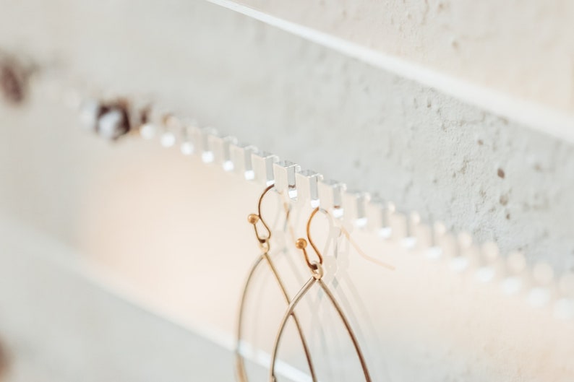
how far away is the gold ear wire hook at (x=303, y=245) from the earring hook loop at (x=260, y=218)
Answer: Straight line: 1.9 cm.
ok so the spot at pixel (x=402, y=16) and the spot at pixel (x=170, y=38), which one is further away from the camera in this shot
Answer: The spot at pixel (x=170, y=38) is further away.
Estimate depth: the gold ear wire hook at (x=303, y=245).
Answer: Roughly 29.7 cm.
